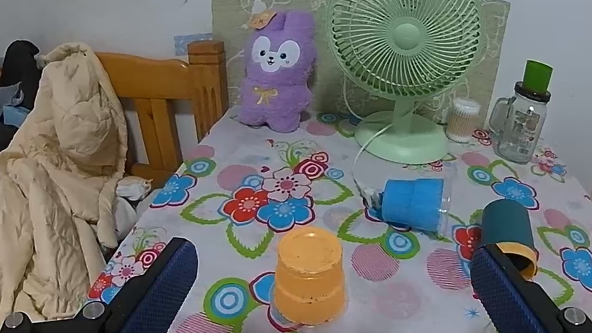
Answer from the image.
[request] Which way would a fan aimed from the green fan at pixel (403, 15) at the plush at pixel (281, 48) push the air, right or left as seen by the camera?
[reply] left
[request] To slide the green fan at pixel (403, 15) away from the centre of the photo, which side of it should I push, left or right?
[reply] left
